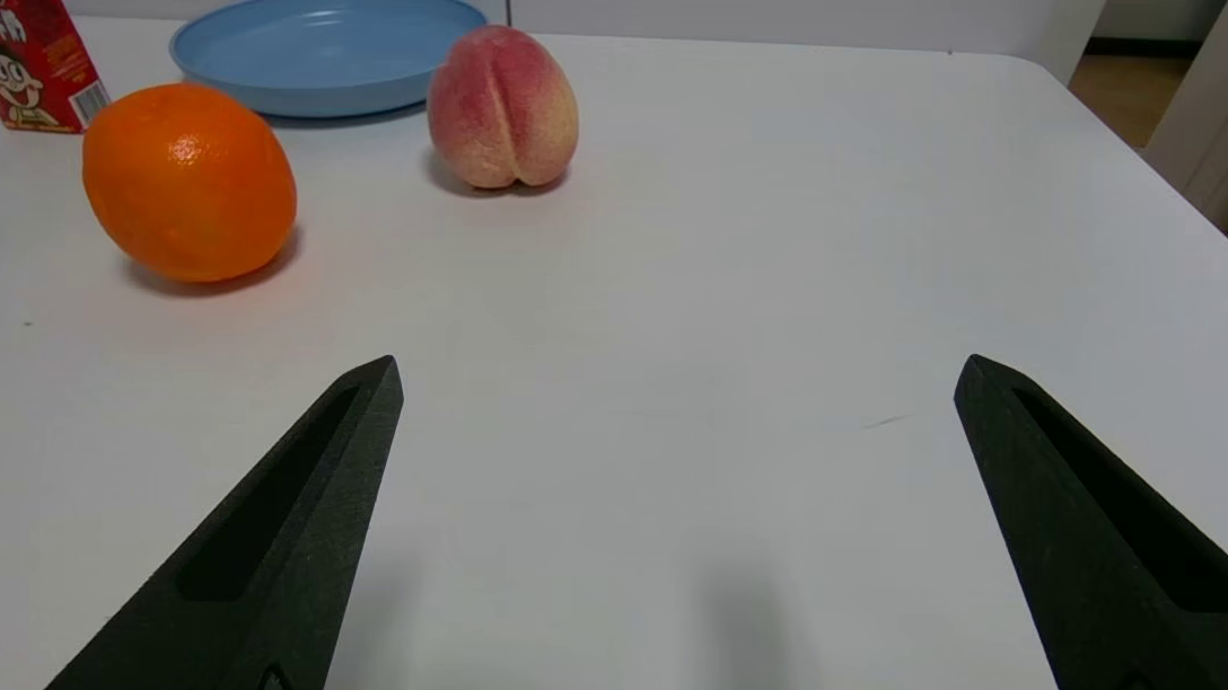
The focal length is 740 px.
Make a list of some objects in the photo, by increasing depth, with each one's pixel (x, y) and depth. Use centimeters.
1. orange fruit: [187, 180]; 27.3 cm
2. pink peach: [502, 112]; 33.8 cm
3. blue plate: [283, 58]; 49.4 cm

